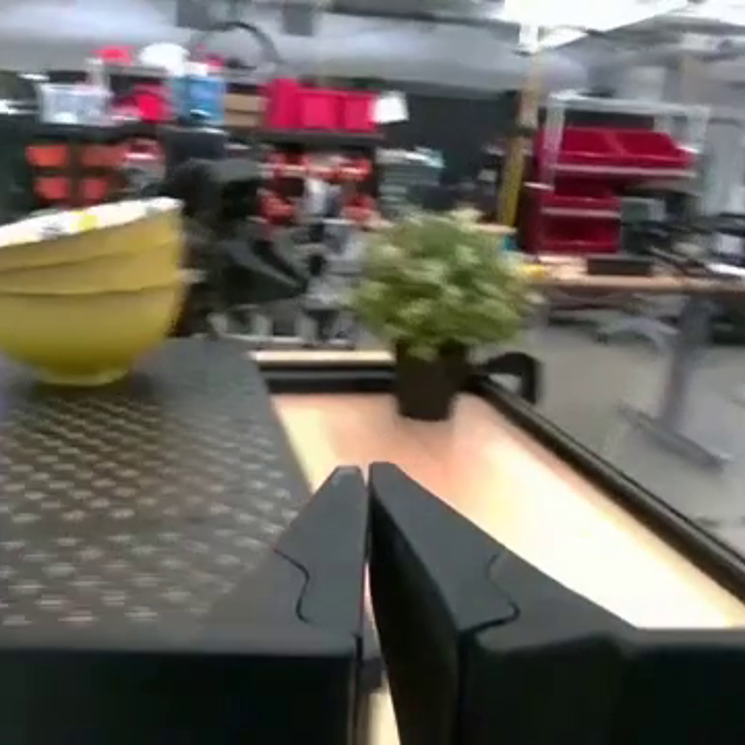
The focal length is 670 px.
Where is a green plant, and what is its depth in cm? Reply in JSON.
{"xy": [443, 290], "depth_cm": 61.1}
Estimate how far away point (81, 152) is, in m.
2.645
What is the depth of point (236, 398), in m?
0.340
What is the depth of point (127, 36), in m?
4.469
